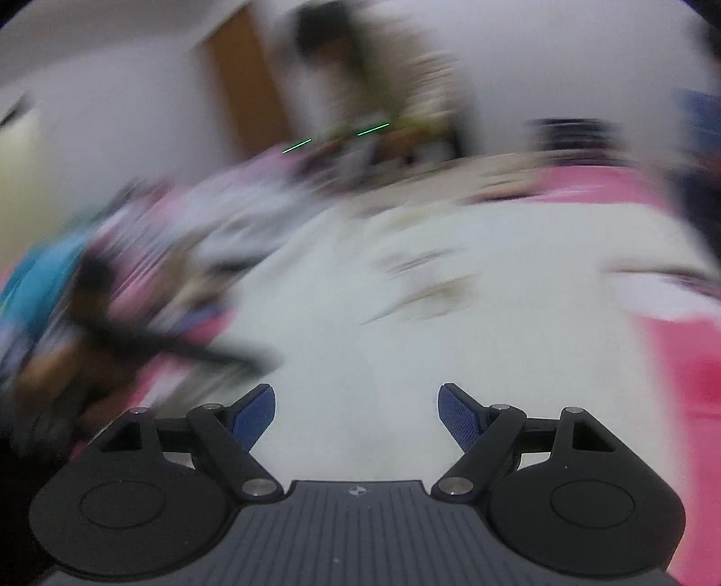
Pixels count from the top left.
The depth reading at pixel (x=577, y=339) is 21.4 cm.
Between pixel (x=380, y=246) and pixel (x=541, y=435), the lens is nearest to pixel (x=541, y=435).
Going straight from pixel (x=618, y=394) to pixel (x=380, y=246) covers 38.7 cm.
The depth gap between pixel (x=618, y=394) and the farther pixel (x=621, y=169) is 37.2 cm.
